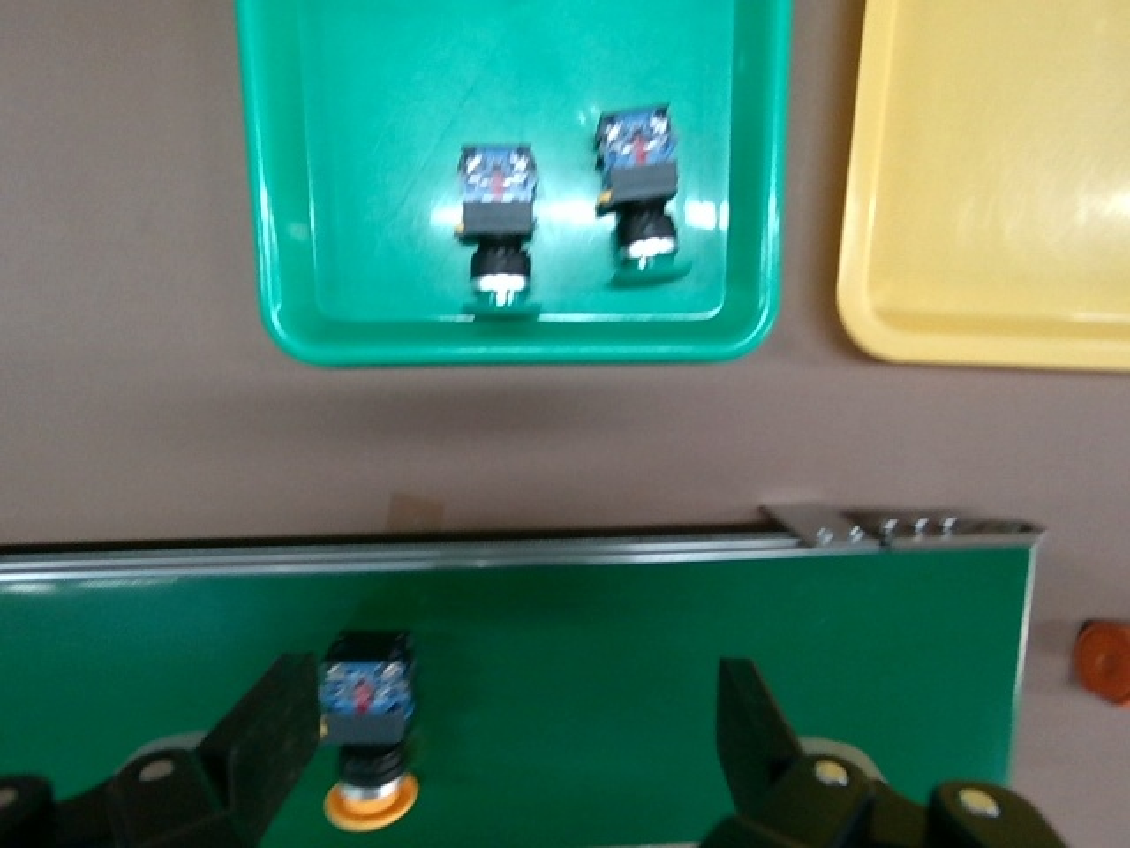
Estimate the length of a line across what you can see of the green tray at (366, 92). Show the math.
Real size ≈ 24.9 cm
Edges: (251, 182), (781, 182)
Size in pixels = 781 - 251 = 530 px
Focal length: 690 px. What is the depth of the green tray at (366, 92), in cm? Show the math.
Distance from the camera = focal length · real size / size in pixels = 690 · 24.9 / 530 = 32.4 cm
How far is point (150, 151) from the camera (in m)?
0.334
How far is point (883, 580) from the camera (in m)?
0.316
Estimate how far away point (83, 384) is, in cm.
35.4
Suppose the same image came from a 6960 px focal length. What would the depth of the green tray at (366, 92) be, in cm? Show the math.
Distance from the camera = focal length · real size / size in pixels = 6960 · 24.9 / 530 = 327.0 cm
